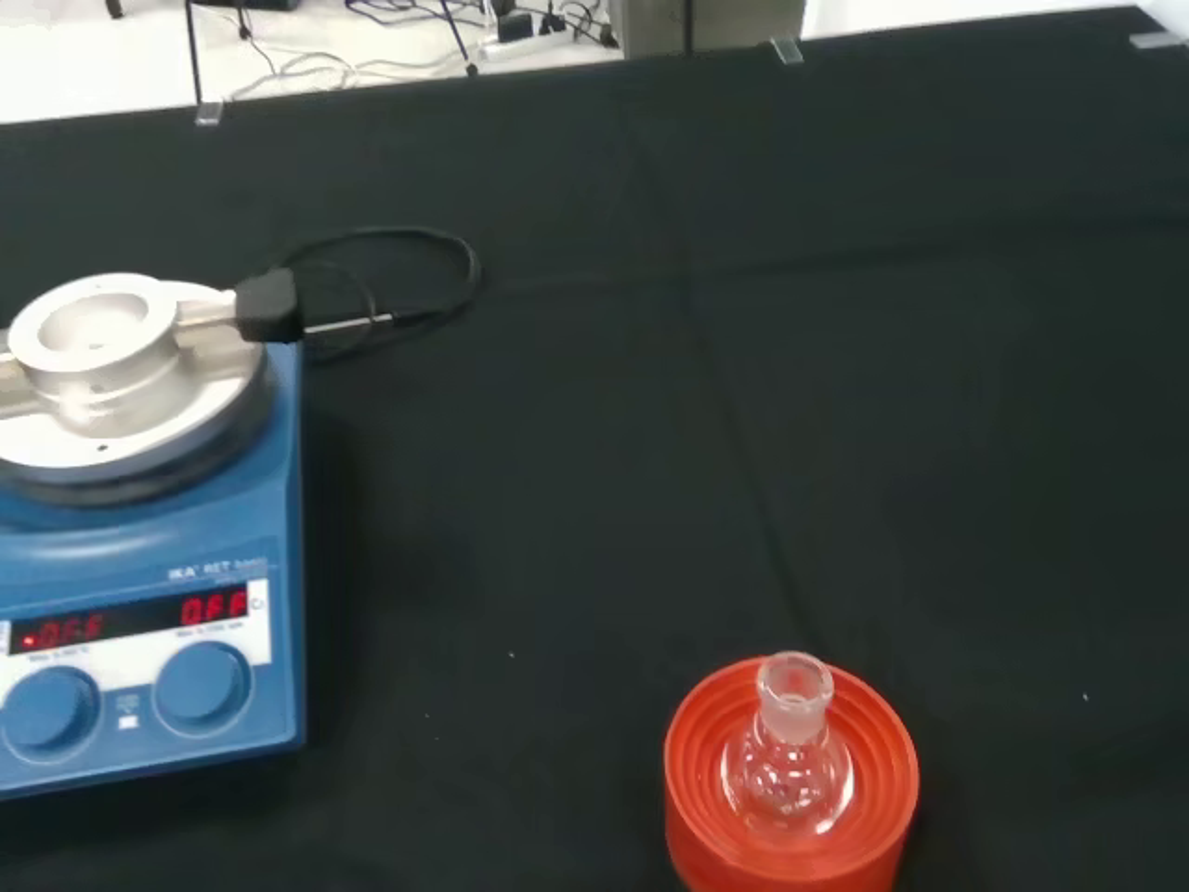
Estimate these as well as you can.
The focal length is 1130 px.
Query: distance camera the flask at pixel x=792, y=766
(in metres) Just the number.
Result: 0.420
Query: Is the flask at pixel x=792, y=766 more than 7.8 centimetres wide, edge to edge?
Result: No
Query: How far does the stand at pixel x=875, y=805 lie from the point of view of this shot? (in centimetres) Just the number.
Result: 42.4
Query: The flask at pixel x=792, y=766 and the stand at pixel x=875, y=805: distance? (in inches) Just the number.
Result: 1.4
